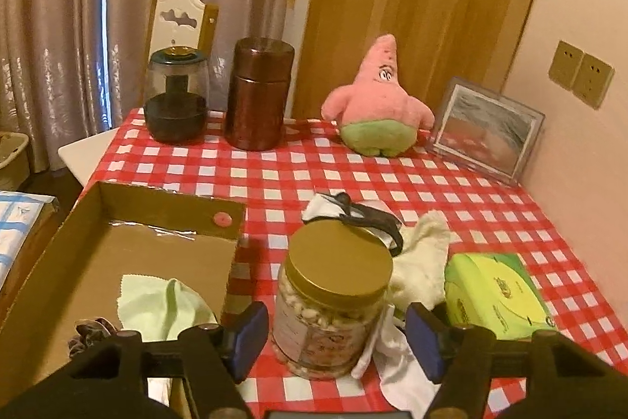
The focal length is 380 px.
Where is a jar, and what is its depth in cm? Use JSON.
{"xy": [336, 271], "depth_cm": 30.3}
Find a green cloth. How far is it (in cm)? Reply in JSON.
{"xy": [156, 307], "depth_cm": 33.2}
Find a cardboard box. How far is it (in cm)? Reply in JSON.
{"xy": [117, 232], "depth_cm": 44.3}
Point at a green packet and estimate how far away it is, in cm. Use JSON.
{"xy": [490, 291], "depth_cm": 38.2}
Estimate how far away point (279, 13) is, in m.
1.364
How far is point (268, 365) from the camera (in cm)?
36.1
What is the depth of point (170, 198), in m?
0.442
